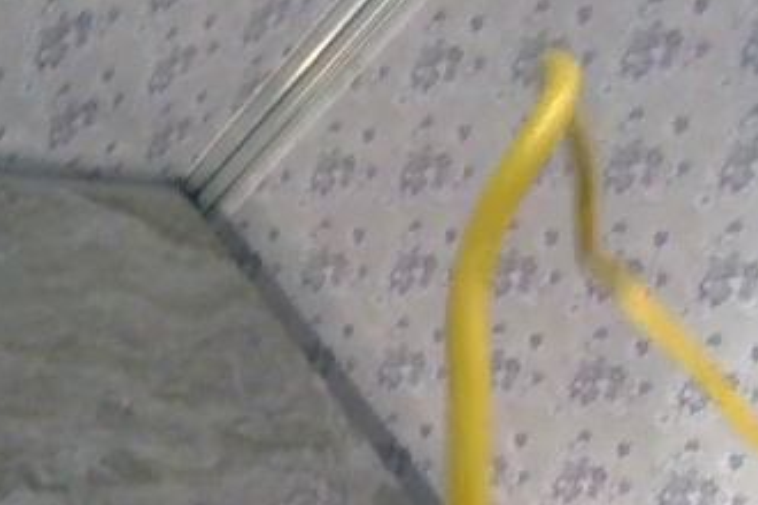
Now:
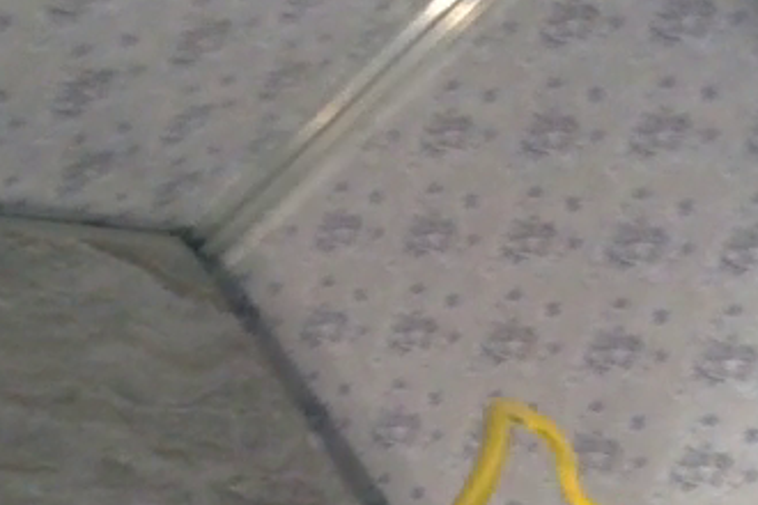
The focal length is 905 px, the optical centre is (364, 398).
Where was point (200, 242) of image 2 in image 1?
[197, 192]
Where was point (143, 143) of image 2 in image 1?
[129, 91]
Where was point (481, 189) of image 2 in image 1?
[473, 120]
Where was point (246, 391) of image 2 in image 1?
[248, 335]
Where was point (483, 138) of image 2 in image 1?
[473, 68]
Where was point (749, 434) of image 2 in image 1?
[755, 352]
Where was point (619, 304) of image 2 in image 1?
[617, 228]
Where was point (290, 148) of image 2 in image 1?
[280, 90]
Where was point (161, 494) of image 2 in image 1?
[163, 435]
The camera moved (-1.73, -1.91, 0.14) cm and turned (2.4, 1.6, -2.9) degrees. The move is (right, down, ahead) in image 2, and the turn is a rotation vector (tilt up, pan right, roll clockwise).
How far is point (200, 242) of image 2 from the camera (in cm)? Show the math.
Match in image 1: (197, 192)
Lens distortion: small
With the camera's turn undone = (197, 192) rotated by (-2.4, -1.6, 2.9) degrees = (182, 222)
Shift in y = 222 - 242 = -20 px
Pixels from centre = 222 - 398 = -176 px
Depth = (focal length · move down - pixels from centre · move ahead) / shift = (905 · (-1.91) - (-176) · 0.14) / (-20) = (-1728.55 - (-24.64)) / (-20) = -1703.91 / (-20) = 85.2 cm
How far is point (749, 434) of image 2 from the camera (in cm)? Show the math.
Match in image 1: (755, 352)
Lens distortion: small
With the camera's turn undone = (755, 352) rotated by (-2.4, -1.6, 2.9) degrees = (726, 409)
Shift in y = 409 - 434 = -25 px
Pixels from centre = 409 - 398 = 11 px
Depth = (focal length · move down - pixels from centre · move ahead) / shift = (905 · (-1.91) - 11 · 0.14) / (-25) = (-1728.55 - 1.54) / (-25) = -1730.09 / (-25) = 69.2 cm
